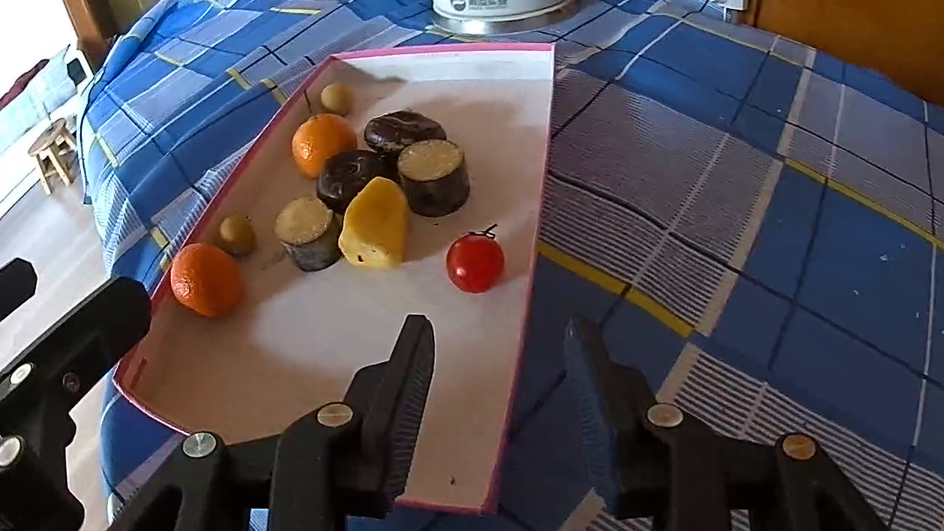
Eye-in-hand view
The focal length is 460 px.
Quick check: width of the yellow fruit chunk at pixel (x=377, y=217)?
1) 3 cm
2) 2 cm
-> 1
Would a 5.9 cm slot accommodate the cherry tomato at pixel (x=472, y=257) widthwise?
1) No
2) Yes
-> 2
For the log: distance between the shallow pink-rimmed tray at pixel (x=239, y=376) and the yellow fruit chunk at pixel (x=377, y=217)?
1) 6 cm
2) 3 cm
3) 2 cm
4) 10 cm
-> 4
